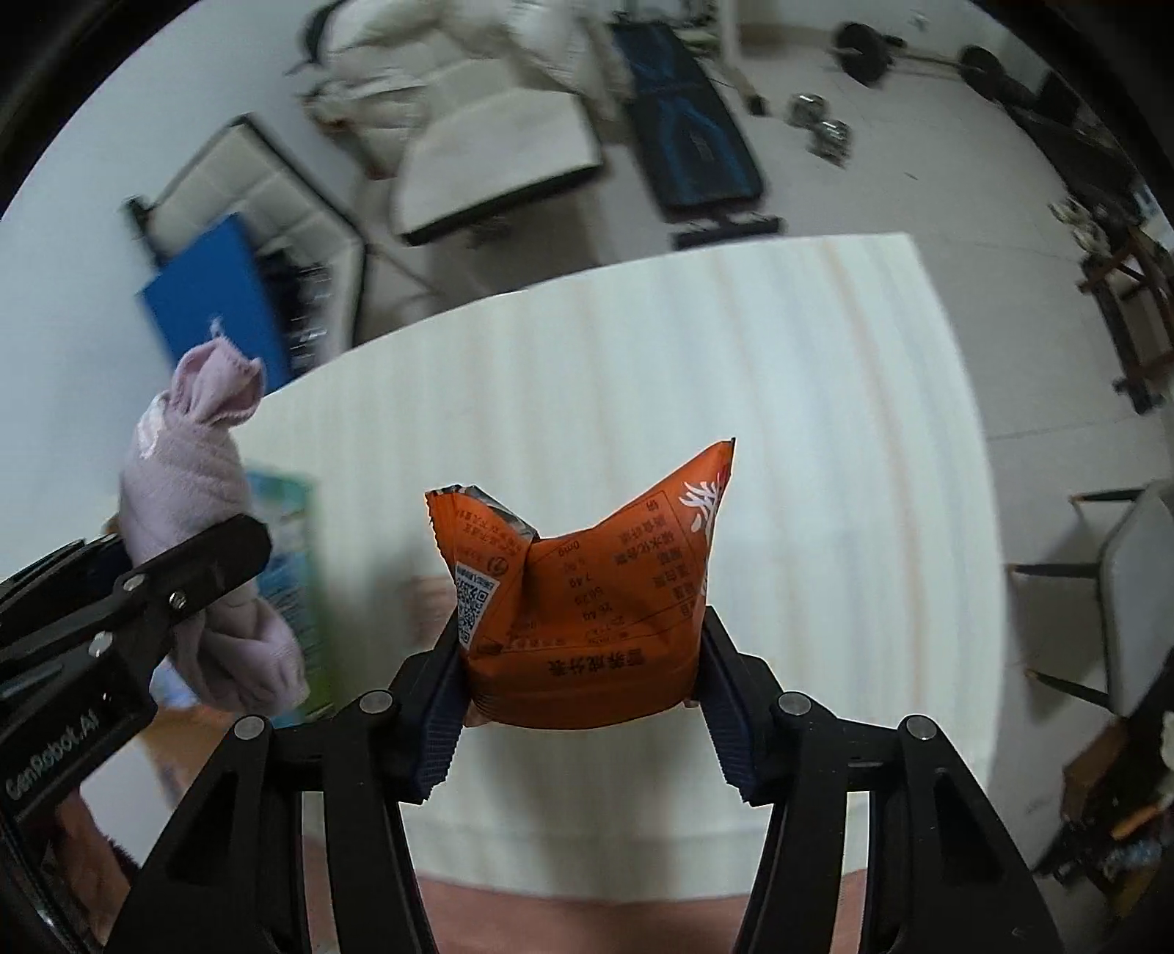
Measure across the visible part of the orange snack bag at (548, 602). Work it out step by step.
Real span ≈ 5.3 cm
Opposite edges: (458, 618), (706, 576)
Span in pixels = √((706 - 458)² + (618 - 576)²) = 252 px
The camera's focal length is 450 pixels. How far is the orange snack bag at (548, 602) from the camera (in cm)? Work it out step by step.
Distance from the camera = focal length · real span / span in pixels = 450 · 5.3 / 252 = 9.5 cm
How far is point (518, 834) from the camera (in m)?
0.267
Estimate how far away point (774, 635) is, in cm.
24.2
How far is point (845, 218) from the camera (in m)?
0.891
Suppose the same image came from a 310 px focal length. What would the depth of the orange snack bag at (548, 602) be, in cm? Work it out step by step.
Distance from the camera = focal length · real span / span in pixels = 310 · 5.3 / 252 = 6.5 cm
